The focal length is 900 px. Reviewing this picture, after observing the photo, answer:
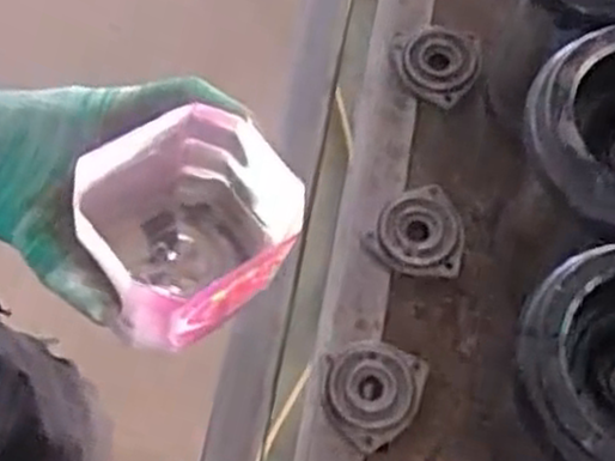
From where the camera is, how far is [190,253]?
18.42 inches

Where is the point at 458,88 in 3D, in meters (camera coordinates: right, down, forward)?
(0.111, -0.105, 0.665)

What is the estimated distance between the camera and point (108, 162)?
1.255ft

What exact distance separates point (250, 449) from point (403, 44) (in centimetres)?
32.4

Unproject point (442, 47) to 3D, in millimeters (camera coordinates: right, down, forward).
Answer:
(101, -138, 682)

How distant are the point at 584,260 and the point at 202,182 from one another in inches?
7.45

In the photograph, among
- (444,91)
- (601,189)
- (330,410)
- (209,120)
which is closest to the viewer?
(209,120)

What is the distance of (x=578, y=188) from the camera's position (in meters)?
0.455

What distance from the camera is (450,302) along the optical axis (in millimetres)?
658

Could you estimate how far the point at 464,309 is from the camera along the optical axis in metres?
0.654

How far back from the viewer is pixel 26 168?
39.5 centimetres

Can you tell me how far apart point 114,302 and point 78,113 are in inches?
3.46

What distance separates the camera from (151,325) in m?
0.398

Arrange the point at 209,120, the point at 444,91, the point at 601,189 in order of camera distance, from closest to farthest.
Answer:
the point at 209,120 → the point at 601,189 → the point at 444,91

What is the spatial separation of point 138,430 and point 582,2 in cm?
81.1

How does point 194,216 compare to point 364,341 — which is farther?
point 364,341

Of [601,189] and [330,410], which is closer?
[601,189]

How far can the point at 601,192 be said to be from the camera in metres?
0.445

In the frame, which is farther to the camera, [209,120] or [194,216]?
[194,216]

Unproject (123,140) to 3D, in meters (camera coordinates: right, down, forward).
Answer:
(-0.077, -0.038, 0.377)

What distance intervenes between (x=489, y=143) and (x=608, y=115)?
225 millimetres

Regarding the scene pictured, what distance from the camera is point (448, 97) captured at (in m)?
0.667

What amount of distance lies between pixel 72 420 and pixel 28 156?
0.431 m
